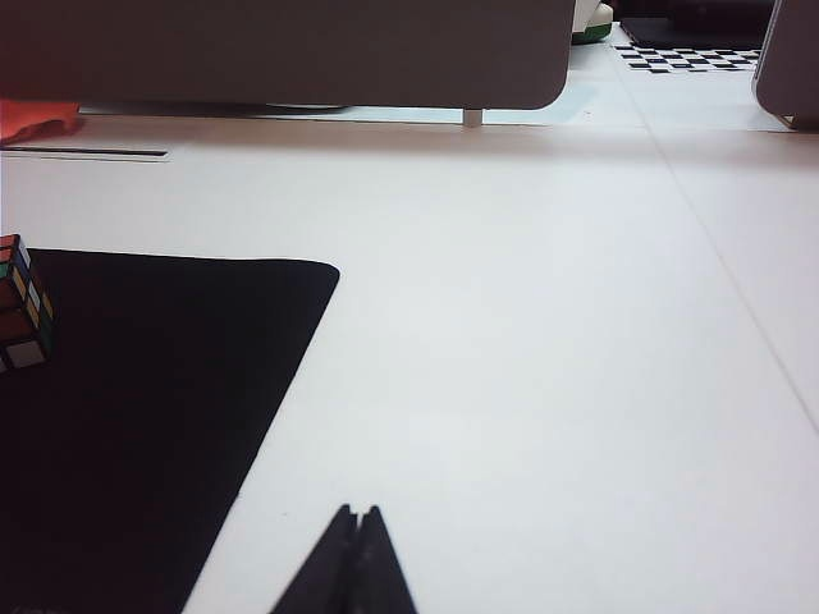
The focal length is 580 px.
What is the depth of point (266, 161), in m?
0.604
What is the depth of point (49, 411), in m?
0.303
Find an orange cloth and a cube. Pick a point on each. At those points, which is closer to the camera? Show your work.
Orange cloth: pixel (21, 118), depth ≈ 67.7 cm
Cube: pixel (27, 310), depth ≈ 31.7 cm
Compare the depths: 31.7 < 67.7
Closer to the camera: cube
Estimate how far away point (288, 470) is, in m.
0.273
